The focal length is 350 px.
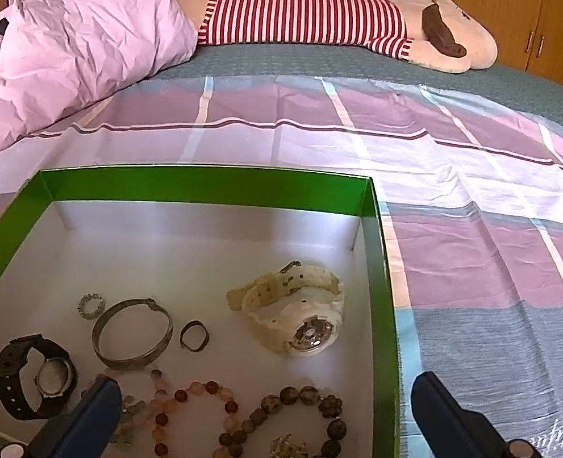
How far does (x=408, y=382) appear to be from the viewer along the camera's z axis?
196mm

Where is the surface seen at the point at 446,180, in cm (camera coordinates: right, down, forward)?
(18.5, -5.9, 36.3)

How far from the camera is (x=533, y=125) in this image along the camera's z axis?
499 mm

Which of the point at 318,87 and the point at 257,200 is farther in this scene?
the point at 318,87

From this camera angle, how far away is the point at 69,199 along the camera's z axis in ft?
0.862

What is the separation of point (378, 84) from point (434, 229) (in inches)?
14.72

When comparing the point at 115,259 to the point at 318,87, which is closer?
the point at 115,259

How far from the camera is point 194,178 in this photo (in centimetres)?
24.5

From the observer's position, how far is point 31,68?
0.436m

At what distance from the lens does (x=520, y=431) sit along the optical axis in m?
0.163

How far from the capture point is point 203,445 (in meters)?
0.165

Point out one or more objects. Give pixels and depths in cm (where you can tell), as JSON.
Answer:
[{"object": "striped plush toy", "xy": [330, 22], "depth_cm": 78.2}, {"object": "silver bangle", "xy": [132, 332]}, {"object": "checked sheet", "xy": [529, 248], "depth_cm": 28.9}, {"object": "dark ring", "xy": [195, 334]}, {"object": "black watch", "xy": [32, 376], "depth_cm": 18.4}, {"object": "small silver ring", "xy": [90, 304]}]

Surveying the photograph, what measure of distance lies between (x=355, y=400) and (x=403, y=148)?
1.067 feet

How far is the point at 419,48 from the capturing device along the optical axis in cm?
73.1

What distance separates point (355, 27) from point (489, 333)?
0.821m

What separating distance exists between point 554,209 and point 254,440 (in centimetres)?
42.9

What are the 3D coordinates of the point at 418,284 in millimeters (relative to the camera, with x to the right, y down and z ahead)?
(107, 41, 255)

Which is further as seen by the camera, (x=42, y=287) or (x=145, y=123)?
(x=145, y=123)
